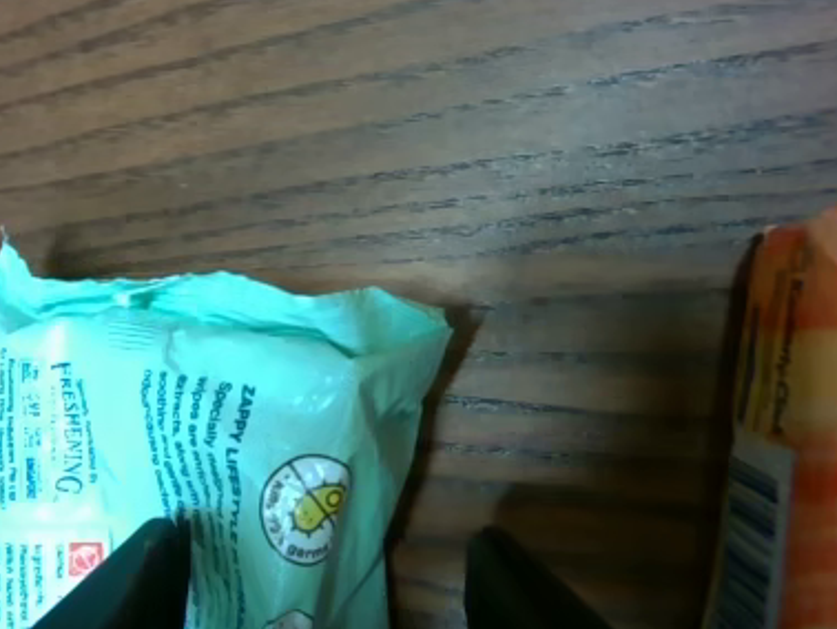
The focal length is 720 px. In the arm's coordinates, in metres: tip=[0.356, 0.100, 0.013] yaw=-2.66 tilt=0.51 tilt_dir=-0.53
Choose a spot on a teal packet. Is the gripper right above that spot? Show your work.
Teal packet: at (202, 397)
Going straight down, the gripper lands at: (331, 559)
Offset right in the picture ≈ -0.018 m
Offset up in the picture ≈ 0.020 m
Picture right, in the arm's axes = (cos(yaw), sin(yaw)) = (cos(-2.66), sin(-2.66)) = (-0.886, -0.463)
Picture up, in the arm's axes = (-sin(yaw), cos(yaw)) = (0.463, -0.886)
Move = offset right * picture right + offset up * picture up = -0.018 * (-0.886, -0.463) + 0.020 * (0.463, -0.886) = (0.025, -0.009) m
New position = tip + move = (0.356, 0.100) + (0.025, -0.009) = (0.381, 0.091) m
Distance to move = sqrt(0.025^2 + (-0.009)^2) = 0.027 m
Lined up (within 0.02 m)? 0.027 >= 0.02, so no
